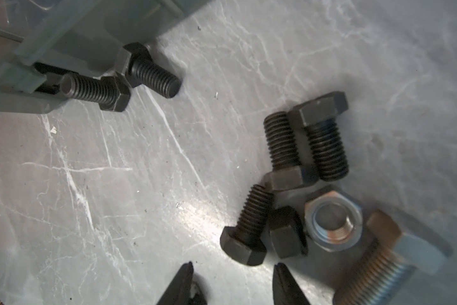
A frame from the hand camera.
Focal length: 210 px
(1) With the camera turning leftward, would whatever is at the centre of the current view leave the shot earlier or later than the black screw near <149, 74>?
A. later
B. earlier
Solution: B
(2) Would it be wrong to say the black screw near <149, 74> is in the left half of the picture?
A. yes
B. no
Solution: B
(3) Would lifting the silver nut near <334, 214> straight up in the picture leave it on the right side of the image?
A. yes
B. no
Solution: A
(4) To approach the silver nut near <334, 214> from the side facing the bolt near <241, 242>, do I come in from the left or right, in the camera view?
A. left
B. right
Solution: A
